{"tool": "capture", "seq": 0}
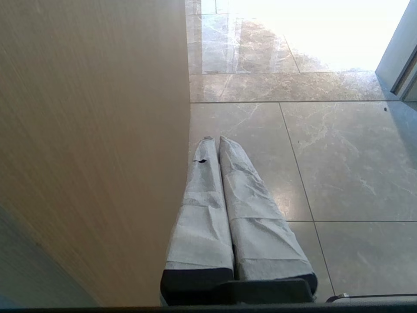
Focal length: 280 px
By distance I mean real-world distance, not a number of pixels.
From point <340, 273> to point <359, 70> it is 4 ft.
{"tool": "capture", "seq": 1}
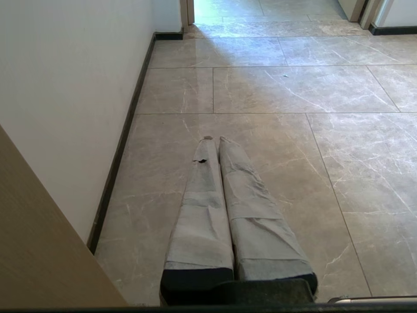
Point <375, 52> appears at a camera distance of 5 ft.
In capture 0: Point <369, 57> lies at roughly 5 ft from the camera.
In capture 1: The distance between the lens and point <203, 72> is 5 ft.
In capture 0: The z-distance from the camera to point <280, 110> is 4 ft.
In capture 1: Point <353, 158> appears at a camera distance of 4 ft.
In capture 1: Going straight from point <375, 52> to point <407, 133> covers 2 ft.
